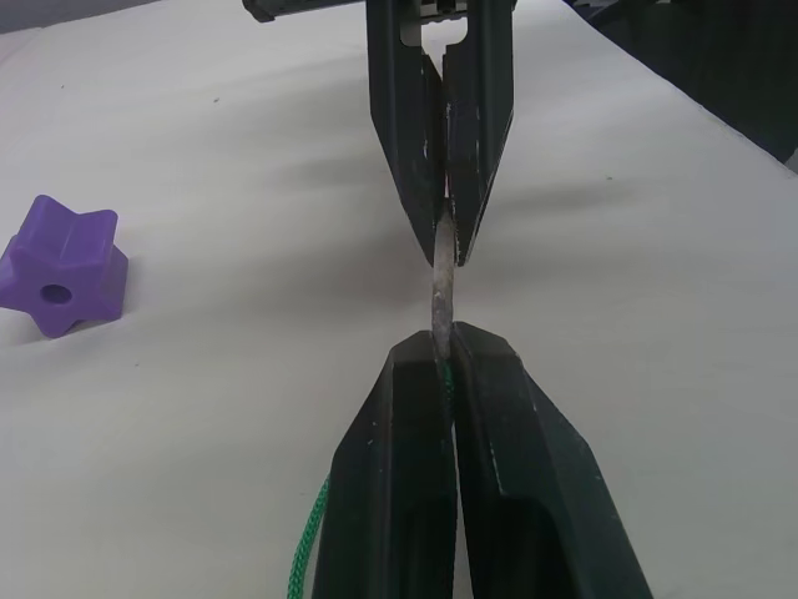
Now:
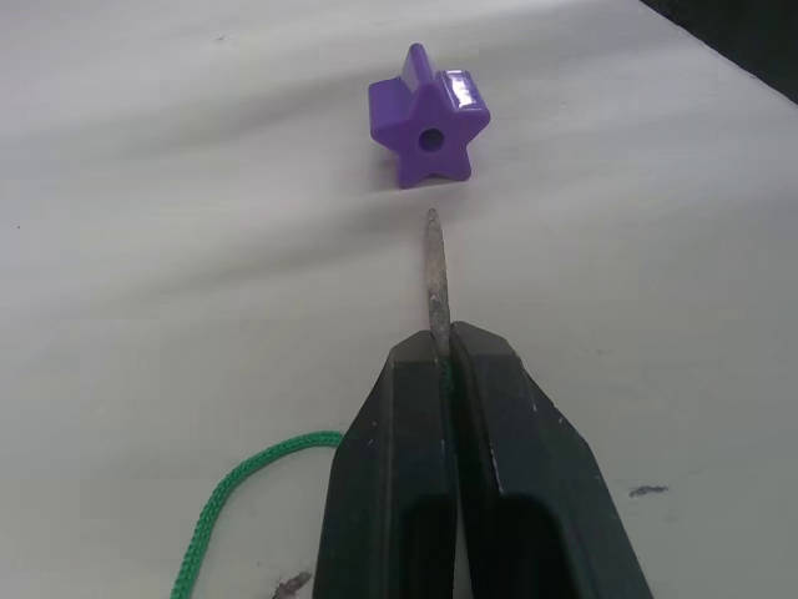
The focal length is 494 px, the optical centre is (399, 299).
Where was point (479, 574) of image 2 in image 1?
on the gripper
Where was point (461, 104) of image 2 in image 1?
moved
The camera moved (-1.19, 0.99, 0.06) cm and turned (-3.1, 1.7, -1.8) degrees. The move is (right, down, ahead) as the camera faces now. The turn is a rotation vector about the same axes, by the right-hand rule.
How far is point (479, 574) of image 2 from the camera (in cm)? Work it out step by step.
Match in image 1: it moves with the camera, so can't triangulate
Depth ≈ 6.7 cm
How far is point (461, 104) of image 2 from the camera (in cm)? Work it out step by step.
Match in image 1: it moved, so can't triangulate
Depth ≈ 13.1 cm
